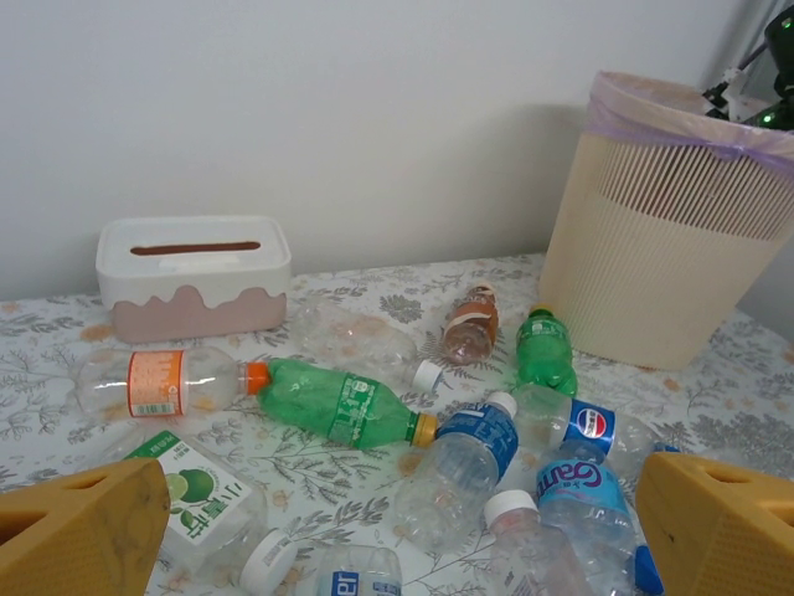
### Which side of the blue-labelled bottle at x=573, y=486 do I nudge, left or right, so it ends up farther from the middle of the image?
Left

### Which answer, right or left, is the mistaken side of the gripper where the Pepsi bottle at x=582, y=426 sits in the camera view?
Left

